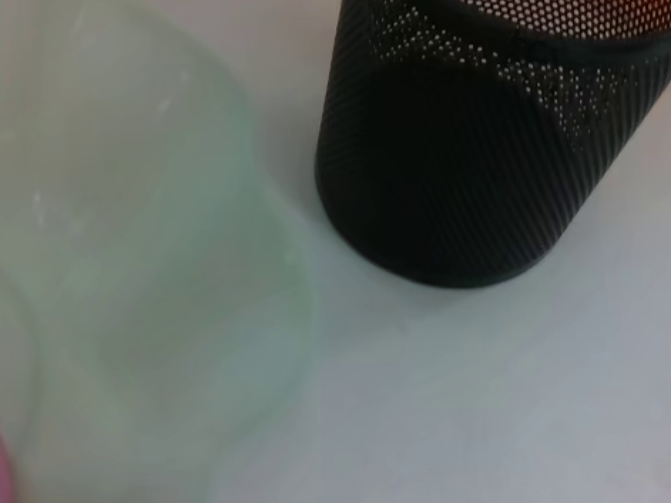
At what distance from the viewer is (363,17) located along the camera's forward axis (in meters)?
0.192

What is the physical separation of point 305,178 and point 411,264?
0.046 meters

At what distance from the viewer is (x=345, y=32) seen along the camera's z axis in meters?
0.209

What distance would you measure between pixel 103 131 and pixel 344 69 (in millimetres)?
67

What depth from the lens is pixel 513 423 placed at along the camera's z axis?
23.6 centimetres

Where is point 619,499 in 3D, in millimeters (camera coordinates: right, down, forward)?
(74, 65, 229)

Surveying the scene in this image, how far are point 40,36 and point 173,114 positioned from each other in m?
0.042

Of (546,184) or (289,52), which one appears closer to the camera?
(546,184)

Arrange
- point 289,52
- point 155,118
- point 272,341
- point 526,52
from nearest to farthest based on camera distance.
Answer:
point 526,52 < point 272,341 < point 155,118 < point 289,52

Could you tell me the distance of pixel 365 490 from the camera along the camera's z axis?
22.3cm

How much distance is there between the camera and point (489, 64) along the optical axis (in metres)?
0.172

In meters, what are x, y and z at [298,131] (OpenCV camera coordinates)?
(-0.012, -0.038, 0.276)

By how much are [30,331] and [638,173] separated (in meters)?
0.192

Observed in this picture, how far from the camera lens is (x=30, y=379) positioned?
225 millimetres

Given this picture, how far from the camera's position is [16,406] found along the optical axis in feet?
0.724

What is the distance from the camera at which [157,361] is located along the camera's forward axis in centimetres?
21.8

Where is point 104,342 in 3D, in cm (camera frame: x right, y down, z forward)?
(-6.1, 2.4, 22.9)

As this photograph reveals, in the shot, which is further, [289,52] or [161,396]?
[289,52]

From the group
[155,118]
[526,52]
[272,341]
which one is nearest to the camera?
[526,52]

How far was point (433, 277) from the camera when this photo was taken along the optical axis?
249 mm

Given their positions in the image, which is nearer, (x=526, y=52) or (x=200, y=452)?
(x=526, y=52)

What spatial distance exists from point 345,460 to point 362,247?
0.062 m

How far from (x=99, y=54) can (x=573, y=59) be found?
0.123m
